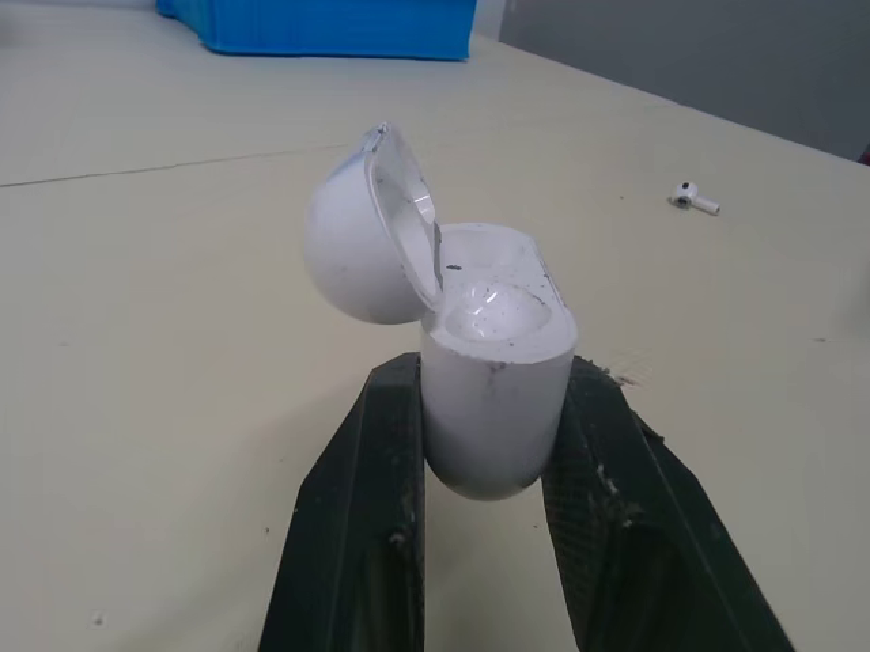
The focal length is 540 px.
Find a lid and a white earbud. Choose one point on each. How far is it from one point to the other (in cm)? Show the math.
Lid: at (373, 237), depth: about 6.5 cm
White earbud: at (684, 197), depth: about 32.4 cm
Difference across the image: about 17.3 cm
Depth difference = 32.4 - 6.5 = 25.9 cm
Straight-line distance = sqrt(difference across the image^2 + depth difference^2) = sqrt(17.3^2 + 25.9^2) = 31.1 cm
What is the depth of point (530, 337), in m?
0.07
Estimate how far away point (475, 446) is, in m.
0.07
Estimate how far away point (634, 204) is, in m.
0.32
